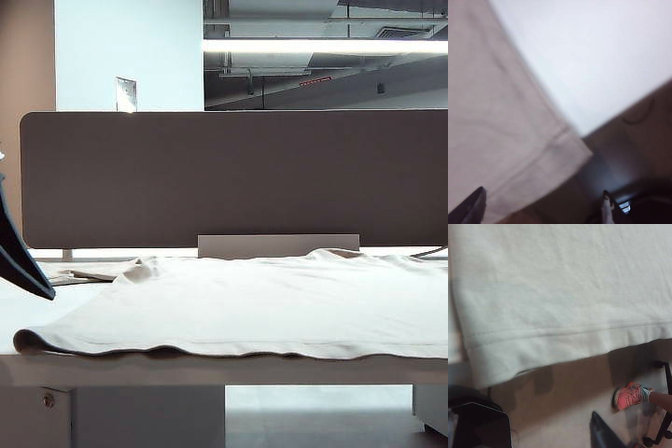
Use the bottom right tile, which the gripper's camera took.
From the fingertips, how would one move along the gripper's axes to arrive at the large wrinkled light-beige cloth T-shirt located at column 579, row 282 in cm? Count right and up and forward as positive.
Answer:
[+3.7, +2.4, +10.9]
